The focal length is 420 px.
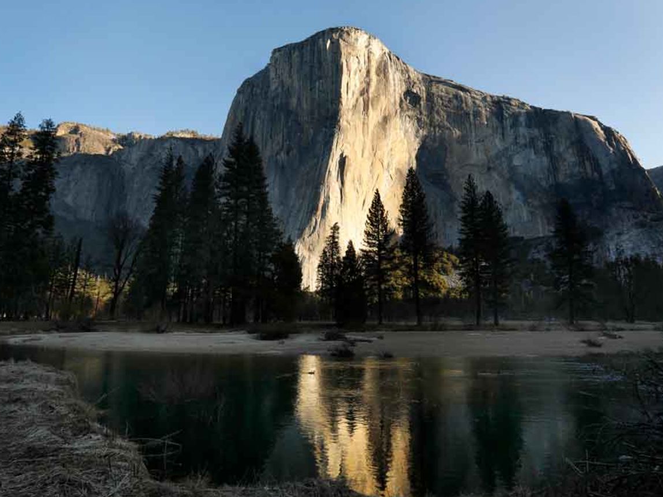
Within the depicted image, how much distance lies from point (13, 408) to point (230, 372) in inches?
359

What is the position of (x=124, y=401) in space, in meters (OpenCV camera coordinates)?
(-5.48, 4.06, 10.94)

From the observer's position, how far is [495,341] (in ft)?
92.5

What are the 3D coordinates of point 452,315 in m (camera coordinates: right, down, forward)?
(21.67, 12.04, 75.56)

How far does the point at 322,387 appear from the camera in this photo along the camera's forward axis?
1307 centimetres

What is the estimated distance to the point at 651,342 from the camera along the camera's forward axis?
25.6 meters

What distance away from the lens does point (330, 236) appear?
75419mm

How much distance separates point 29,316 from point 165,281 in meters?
28.3

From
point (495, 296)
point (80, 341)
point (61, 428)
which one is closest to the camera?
point (61, 428)

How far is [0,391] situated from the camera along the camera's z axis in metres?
8.75

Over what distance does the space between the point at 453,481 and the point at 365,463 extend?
1380 millimetres

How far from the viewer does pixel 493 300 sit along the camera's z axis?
5146 cm

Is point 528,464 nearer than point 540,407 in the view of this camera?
Yes

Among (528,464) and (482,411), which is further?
(482,411)

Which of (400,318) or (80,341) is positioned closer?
(80,341)

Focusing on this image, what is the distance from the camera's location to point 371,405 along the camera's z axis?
1067 centimetres

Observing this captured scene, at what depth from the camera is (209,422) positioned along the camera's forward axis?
365 inches

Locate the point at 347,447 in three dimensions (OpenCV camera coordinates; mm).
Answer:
(275, 3590, 7505)

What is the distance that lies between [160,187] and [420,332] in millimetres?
36387

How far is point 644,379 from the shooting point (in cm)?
330

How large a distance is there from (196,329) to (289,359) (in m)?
16.8

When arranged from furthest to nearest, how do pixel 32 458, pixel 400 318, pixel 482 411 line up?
pixel 400 318
pixel 482 411
pixel 32 458

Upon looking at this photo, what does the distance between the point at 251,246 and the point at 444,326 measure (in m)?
21.1
